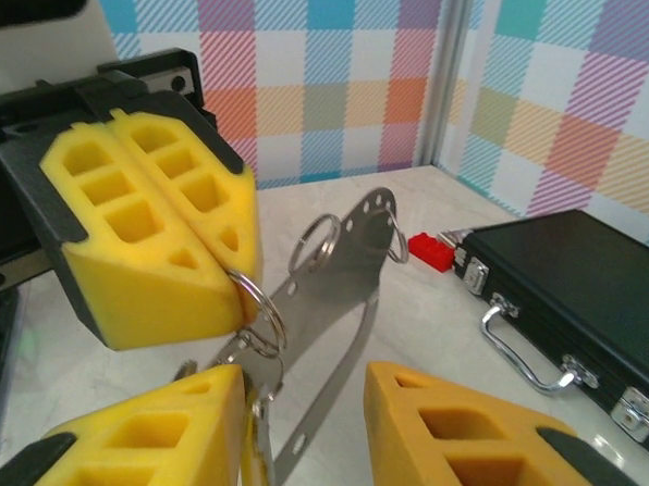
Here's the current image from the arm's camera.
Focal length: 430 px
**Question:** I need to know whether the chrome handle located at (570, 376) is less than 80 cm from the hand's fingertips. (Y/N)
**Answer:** Y

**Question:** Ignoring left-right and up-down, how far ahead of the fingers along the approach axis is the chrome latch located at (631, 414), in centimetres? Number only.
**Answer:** 17.9

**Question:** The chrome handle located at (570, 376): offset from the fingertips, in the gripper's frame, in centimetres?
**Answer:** right 24.5, down 22.0, forward 21.9

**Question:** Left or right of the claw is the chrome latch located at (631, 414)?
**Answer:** right

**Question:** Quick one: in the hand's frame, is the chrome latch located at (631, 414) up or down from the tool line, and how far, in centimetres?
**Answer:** down 22.2

